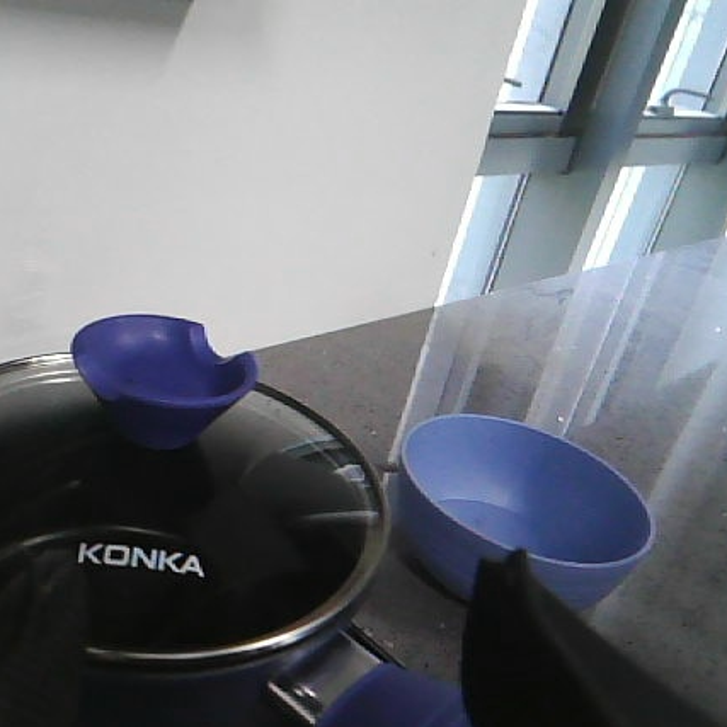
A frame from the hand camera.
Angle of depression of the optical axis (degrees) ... 25 deg
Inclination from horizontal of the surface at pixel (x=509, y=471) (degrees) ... 66 deg
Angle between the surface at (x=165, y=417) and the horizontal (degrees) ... 62 deg
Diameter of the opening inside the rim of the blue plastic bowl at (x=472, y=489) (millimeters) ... 144 millimetres
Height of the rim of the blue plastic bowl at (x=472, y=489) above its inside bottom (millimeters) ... 56 millimetres
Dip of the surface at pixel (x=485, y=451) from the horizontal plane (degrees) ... 69 deg
